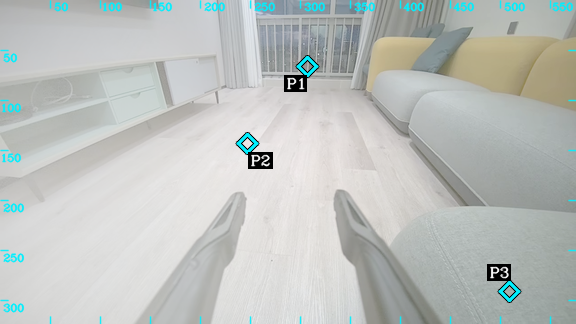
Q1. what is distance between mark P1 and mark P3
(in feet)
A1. approximately 13.3 ft

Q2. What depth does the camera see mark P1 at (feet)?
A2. approximately 12.7 ft

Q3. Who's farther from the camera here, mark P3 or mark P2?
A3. mark P2

